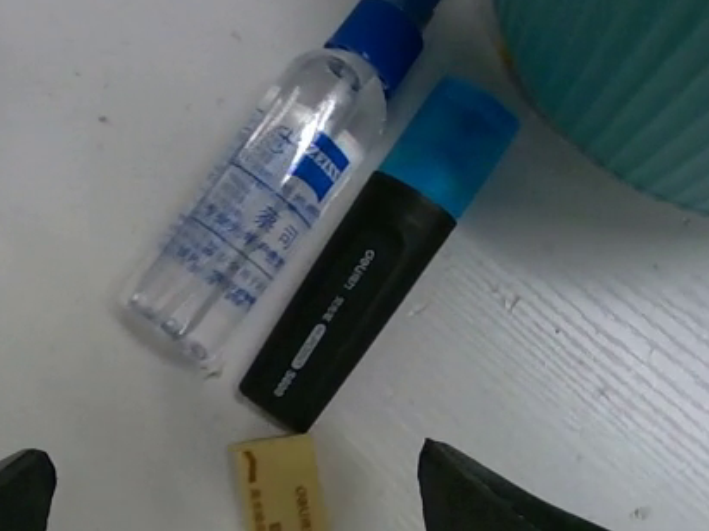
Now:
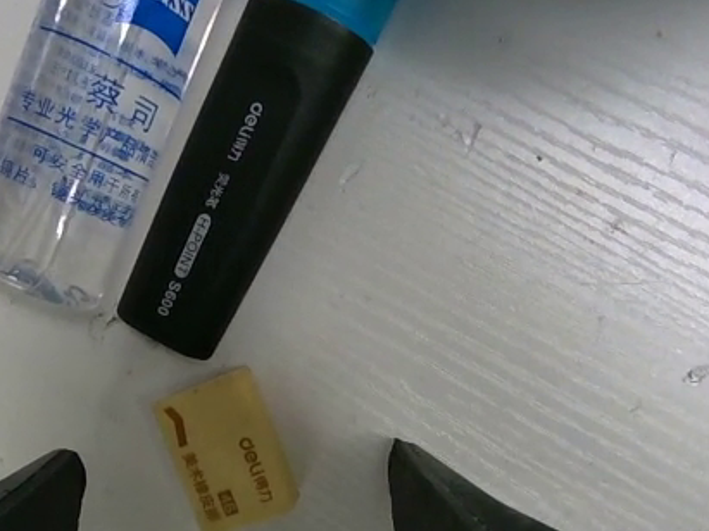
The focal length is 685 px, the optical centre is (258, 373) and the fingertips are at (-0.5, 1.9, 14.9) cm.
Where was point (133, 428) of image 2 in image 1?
[214, 459]
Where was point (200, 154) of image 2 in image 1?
[324, 278]
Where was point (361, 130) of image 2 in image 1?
[432, 280]
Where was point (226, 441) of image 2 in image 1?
[286, 486]
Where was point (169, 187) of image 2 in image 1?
[296, 295]
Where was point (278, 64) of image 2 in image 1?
[390, 225]
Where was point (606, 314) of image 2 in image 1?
[584, 454]
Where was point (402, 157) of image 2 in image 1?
[458, 307]
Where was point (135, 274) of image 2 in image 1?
[259, 357]
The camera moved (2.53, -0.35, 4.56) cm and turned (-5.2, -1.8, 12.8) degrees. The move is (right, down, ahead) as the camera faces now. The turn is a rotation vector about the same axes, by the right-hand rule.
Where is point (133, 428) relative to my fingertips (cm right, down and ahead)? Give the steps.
Same point in image 1: (214, 459)
Lens distortion: small
With the camera's turn undone = (214, 459) rotated by (5.2, 1.8, -12.8) degrees = (249, 402)
Shift in x = 249 − 133 = 116 px
Pixels from centre = 249 − 258 = -9 px
Depth = (focal length × move right − pixels from centre × move ahead) ÷ shift = (685 × 2.53 − (-9) × 4.56) ÷ 116 = (1733.05 − (-41.04)) ÷ 116 = 1774.09 ÷ 116 = 15.3 cm
Right of the camera = (x − centre x) × depth ÷ focal length = (133 − 258) × 15.3 ÷ 685 = -2.8 cm
Down from the camera = (y − centre y) × depth ÷ focal length = (428 − 373) × 15.3 ÷ 685 = 1.2 cm
Offset = (right, down, depth) − fingertips = (-2.8, 1.2, 15.3) − (-0.5, 1.9, 14.9) = (-2.3, -0.7, 0.4) cm
Between the fingers? maybe
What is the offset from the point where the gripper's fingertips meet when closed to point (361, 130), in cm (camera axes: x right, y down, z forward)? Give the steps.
Same point in image 1: (432, 280)
Lens distortion: small
With the camera's turn undone = (432, 280) rotated by (5.2, 1.8, -12.8) degrees = (426, 175)
Shift in x = 426 − 361 = 65 px
Pixels from centre = 426 − 258 = 168 px
Depth = (focal length × move right − pixels from centre × move ahead) ÷ shift = (685 × 2.53 − 168 × 4.56) ÷ 65 = (1733.05 − 766.08) ÷ 65 = 966.97 ÷ 65 = 14.9 cm
Right of the camera = (x − centre x) × depth ÷ focal length = (361 − 258) × 14.9 ÷ 685 = 2.2 cm
Down from the camera = (y − centre y) × depth ÷ focal length = (130 − 373) × 14.9 ÷ 685 = -5.3 cm
Offset = (right, down, depth) − fingertips = (2.2, -5.3, 14.9) − (-0.5, 1.9, 14.9) = (2.7, -7.2, 0.0) cm
Between the fingers? no
